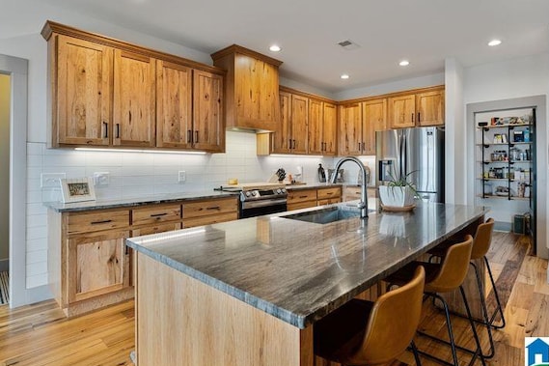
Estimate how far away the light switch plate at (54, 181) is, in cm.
276.8
